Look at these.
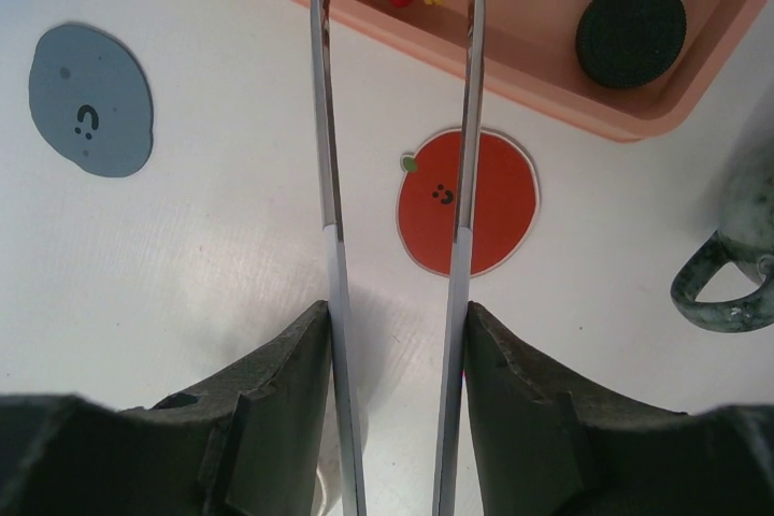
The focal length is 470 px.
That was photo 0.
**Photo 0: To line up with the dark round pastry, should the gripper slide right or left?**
right

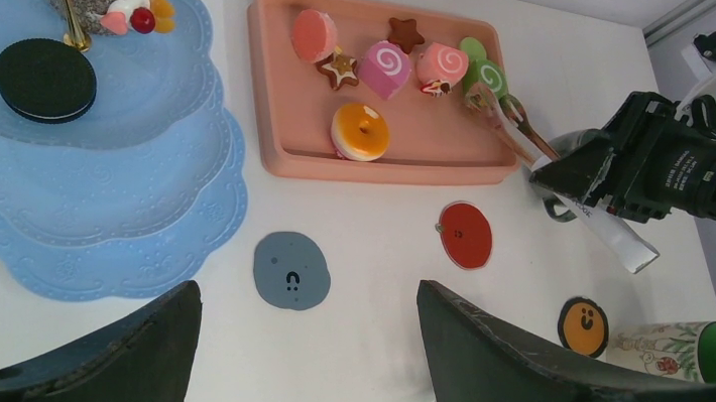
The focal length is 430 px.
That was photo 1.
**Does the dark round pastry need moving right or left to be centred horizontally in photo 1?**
right

